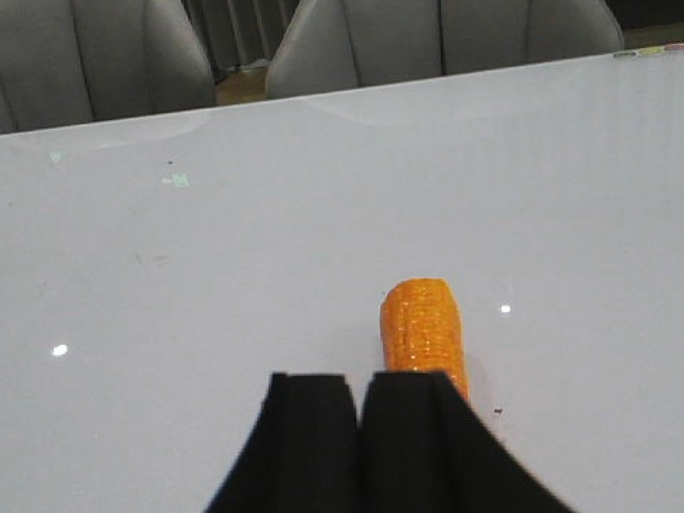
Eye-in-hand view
camera proximity the corn at <424, 329> vs the point at <402, 38>:
The corn at <424, 329>.
far object the point at <373, 512> vs the point at <71, 325>:
The point at <71, 325>.
direct distance the point at <640, 129>–the corn at <424, 329>:
39.3 centimetres.
